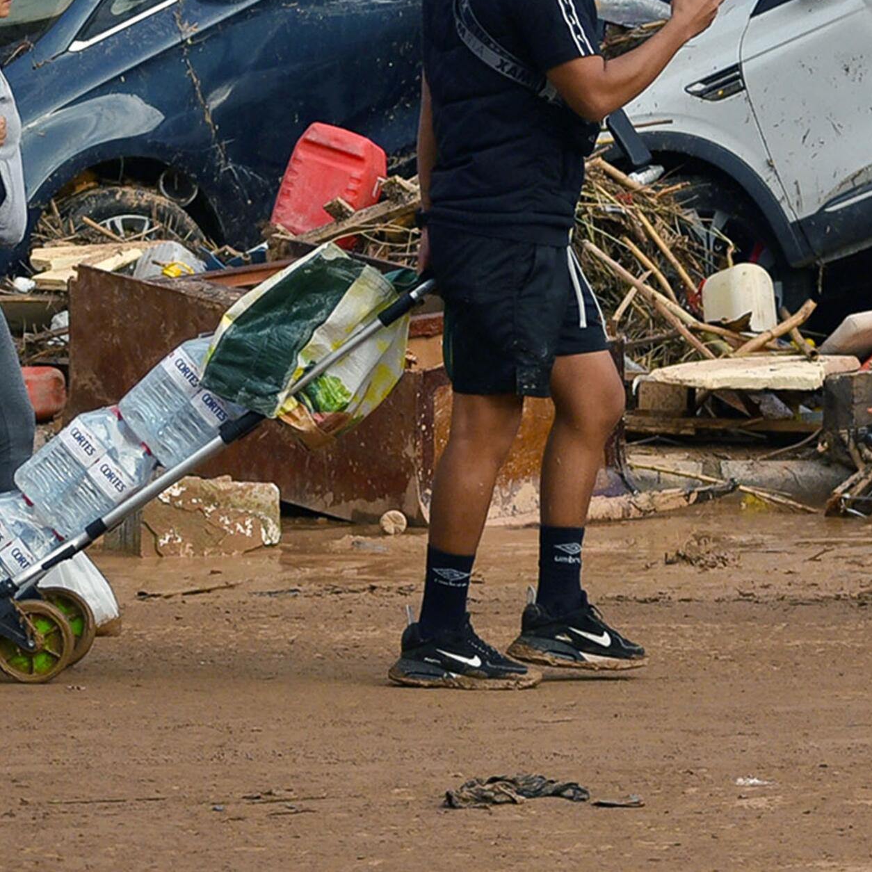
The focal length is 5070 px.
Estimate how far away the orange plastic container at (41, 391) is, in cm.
1653.1
